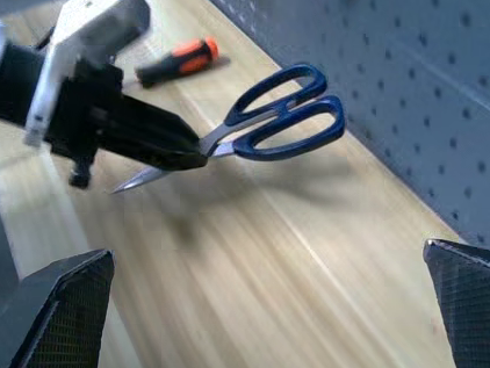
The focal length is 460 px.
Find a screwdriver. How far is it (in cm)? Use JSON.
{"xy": [191, 57], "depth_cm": 44.9}
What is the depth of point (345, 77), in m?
0.39
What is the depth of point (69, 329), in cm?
7.6
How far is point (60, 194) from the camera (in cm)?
36.6
